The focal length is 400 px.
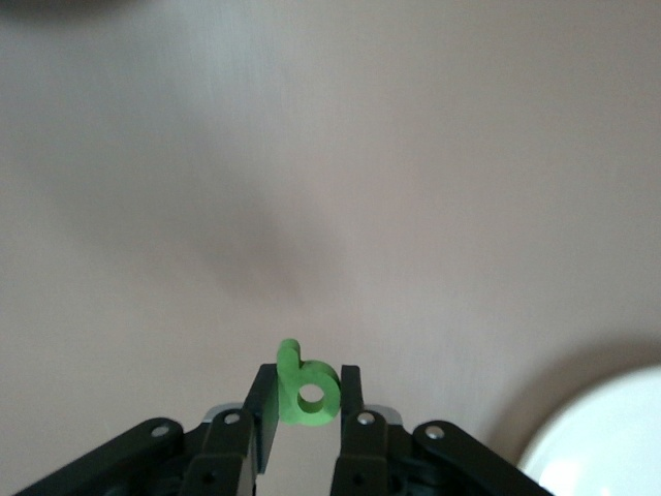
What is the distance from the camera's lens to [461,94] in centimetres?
23.3

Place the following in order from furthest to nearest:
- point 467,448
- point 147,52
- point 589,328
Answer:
point 589,328, point 147,52, point 467,448

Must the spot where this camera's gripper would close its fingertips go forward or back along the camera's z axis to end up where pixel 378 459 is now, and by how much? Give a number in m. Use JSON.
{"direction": "back", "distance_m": 0.071}

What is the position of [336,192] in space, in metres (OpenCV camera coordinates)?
(0.001, -0.035, 0.234)

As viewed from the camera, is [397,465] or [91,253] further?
[91,253]

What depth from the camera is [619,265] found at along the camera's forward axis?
243 mm

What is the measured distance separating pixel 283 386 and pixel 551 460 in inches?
7.50

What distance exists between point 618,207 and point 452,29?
0.146 meters

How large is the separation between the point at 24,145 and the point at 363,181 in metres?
0.195

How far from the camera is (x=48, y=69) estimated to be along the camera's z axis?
0.735ft

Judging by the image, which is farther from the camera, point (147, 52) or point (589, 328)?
point (589, 328)

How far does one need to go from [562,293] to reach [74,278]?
292 mm

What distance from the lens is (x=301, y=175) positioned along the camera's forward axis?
0.764 ft

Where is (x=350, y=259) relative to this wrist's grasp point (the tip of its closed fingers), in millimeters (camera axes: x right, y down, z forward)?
(20, -58, 73)

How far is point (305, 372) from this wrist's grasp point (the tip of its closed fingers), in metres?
0.025

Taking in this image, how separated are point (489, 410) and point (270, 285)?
156 mm

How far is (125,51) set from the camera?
22.5cm

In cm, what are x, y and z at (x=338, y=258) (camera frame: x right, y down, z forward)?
(0.3, 0.4, 23.7)

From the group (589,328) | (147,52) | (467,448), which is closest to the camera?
(467,448)

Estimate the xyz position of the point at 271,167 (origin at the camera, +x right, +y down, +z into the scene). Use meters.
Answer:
(-0.036, -0.049, 0.232)

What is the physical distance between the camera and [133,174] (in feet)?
0.753

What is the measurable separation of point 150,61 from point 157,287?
0.130 m

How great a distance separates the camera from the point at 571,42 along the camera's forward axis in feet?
0.766

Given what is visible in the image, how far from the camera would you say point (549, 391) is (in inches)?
9.74

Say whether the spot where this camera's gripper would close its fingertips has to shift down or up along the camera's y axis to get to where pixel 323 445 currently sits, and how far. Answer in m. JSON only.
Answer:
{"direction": "down", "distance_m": 0.056}

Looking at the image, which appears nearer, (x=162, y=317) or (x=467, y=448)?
(x=467, y=448)

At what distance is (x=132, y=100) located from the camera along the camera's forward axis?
22.7 cm
